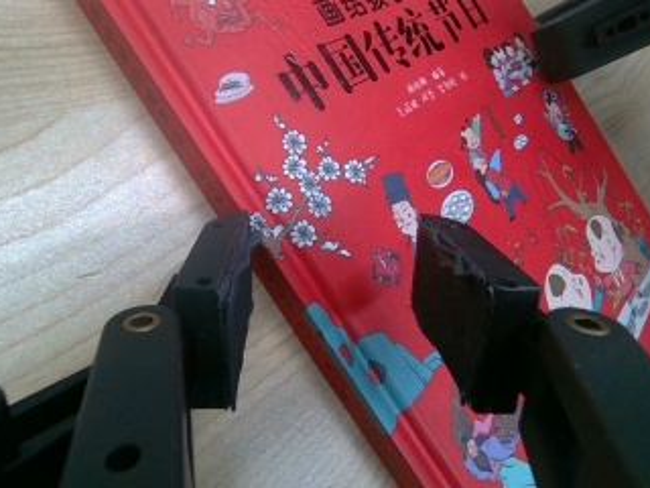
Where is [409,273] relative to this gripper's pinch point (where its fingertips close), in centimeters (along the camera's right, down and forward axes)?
(2.1, 0.6, 0.5)

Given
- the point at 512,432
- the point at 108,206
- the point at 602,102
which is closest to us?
the point at 108,206

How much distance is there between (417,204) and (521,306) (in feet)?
0.198

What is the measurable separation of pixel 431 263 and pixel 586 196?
0.441 feet

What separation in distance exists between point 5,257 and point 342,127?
83 mm

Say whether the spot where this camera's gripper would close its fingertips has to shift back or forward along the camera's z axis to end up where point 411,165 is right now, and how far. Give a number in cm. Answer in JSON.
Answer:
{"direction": "forward", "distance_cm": 1.9}

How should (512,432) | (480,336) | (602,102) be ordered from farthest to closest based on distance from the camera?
(602,102) → (512,432) → (480,336)

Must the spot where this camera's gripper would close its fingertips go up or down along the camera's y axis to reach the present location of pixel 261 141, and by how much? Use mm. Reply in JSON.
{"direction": "up", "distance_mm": 28}

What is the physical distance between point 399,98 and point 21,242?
0.358 feet

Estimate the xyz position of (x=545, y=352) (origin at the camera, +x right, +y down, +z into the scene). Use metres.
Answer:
(0.033, 0.016, 0.068)

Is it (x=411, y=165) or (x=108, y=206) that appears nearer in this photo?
(x=108, y=206)

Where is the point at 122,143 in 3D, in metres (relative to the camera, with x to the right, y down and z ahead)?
(-0.048, -0.024, 0.102)

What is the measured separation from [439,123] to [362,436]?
0.100 meters

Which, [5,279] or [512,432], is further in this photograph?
[512,432]

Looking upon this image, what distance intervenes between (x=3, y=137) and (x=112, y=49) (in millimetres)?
34

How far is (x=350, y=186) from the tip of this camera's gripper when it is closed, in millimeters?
17

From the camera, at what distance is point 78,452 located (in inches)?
1.66

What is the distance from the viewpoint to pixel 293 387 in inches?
4.29

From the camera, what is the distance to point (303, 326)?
0.360ft

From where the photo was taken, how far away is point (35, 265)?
0.085m

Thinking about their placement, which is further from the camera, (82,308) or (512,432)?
(512,432)

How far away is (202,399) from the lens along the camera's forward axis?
71 mm

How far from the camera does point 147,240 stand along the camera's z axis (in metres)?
0.099

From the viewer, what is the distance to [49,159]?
92mm

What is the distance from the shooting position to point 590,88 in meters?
0.241

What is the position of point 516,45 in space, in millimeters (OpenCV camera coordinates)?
(79, -82, 189)

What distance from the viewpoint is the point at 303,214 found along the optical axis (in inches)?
4.41
